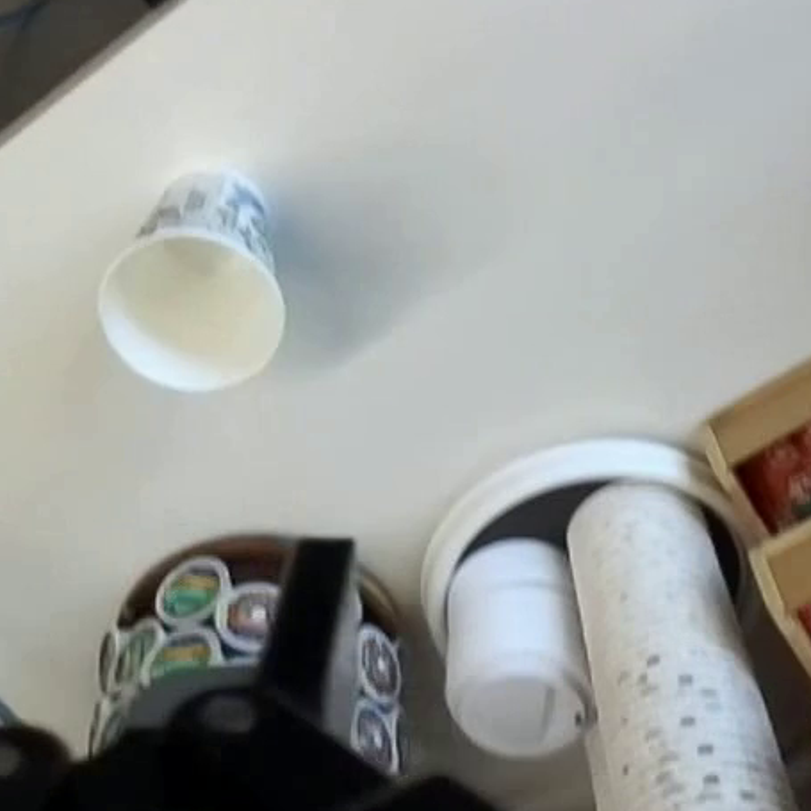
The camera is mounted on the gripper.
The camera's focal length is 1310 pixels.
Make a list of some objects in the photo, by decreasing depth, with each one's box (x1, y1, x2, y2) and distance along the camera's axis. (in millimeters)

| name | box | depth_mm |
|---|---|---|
| white paper cup | [446, 540, 592, 759] | 763 |
| white paper cup | [98, 171, 285, 392] | 673 |

